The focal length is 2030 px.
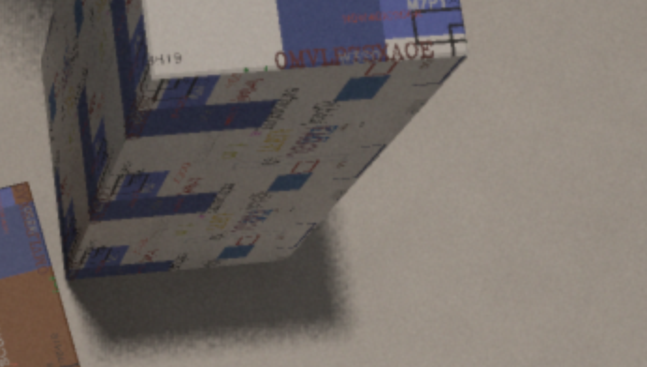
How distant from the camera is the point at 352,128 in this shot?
19.53 inches

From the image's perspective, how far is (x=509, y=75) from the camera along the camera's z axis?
67.7 centimetres

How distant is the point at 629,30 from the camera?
2.266 feet

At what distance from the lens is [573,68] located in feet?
2.24

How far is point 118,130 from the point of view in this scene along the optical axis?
48.7 centimetres

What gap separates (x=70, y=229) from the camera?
0.60 meters

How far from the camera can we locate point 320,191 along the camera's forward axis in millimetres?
558

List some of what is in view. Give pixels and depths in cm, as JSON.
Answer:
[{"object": "box", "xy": [244, 8], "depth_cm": 44.0}]

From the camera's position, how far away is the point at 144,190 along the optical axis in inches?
20.77
